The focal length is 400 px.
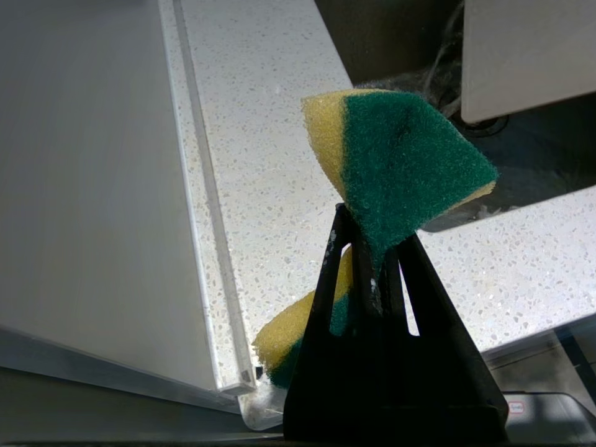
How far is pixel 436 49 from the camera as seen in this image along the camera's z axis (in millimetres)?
680

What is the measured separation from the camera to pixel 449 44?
67.4 cm

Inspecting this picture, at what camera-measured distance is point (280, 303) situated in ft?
1.01

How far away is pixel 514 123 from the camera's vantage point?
662mm

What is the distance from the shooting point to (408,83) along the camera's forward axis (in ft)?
2.33

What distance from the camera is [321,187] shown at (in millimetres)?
357

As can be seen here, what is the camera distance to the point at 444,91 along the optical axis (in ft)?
2.27

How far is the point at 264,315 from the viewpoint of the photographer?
30.3cm

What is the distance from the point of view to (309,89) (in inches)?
16.49

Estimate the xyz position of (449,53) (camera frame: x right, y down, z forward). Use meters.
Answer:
(0.265, -0.298, 0.687)
